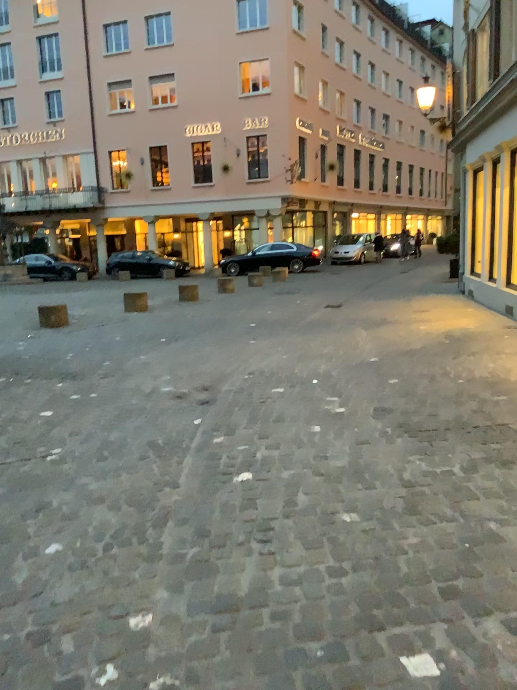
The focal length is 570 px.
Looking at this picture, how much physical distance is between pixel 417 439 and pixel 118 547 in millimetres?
2042

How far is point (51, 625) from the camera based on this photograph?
204cm

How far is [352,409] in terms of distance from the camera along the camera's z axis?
4426 mm

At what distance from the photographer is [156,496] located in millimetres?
3072

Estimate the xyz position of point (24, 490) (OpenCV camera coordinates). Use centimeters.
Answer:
(-132, 87, 323)

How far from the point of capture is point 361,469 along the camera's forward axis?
3273 mm

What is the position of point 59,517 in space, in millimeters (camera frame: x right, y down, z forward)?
(-998, 906, 2875)

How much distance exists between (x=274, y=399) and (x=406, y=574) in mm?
2674

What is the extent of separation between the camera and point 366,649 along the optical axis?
1.83 meters

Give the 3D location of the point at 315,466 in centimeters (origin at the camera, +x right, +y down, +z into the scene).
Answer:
(34, 76, 336)

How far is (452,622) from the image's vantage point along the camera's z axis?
1.93m

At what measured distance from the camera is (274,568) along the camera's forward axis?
7.59 feet

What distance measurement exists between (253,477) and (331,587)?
3.72 ft

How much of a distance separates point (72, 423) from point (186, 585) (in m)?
2.48

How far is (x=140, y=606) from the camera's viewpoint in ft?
6.96

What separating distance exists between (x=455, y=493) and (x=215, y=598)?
4.61ft

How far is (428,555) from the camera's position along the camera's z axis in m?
2.35
